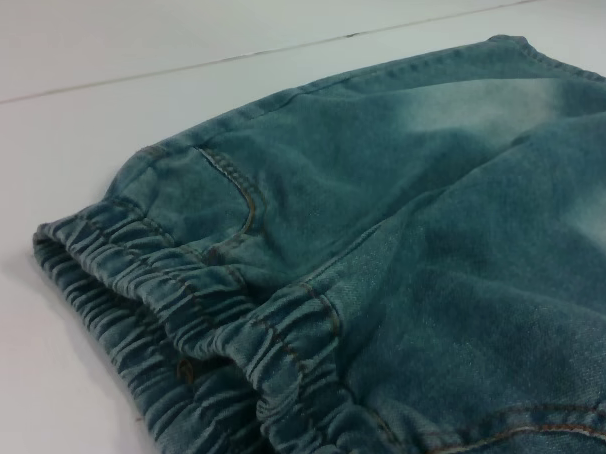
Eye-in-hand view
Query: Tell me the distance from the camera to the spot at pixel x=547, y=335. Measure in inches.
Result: about 9.6 in
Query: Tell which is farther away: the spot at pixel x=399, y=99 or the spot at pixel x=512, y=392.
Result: the spot at pixel x=399, y=99
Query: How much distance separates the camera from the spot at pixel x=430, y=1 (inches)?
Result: about 28.0 in
